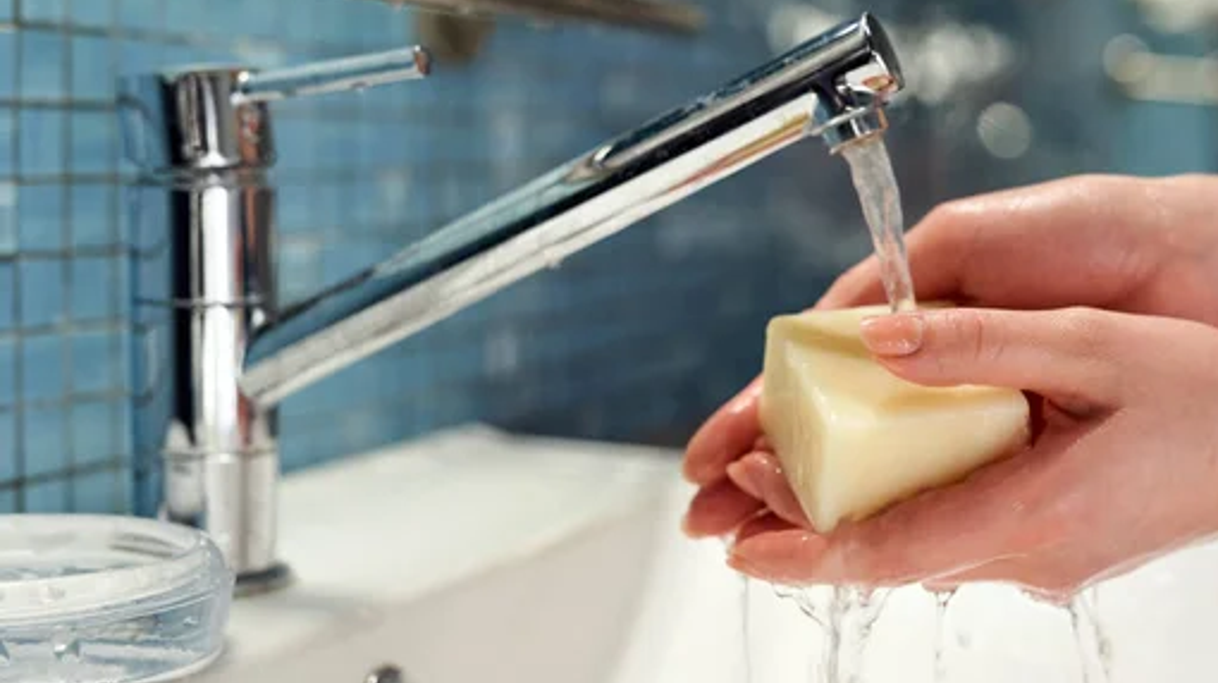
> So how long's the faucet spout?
19.1 centimetres.
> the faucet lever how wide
0.8 centimetres.
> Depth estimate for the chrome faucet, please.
71.1 centimetres.
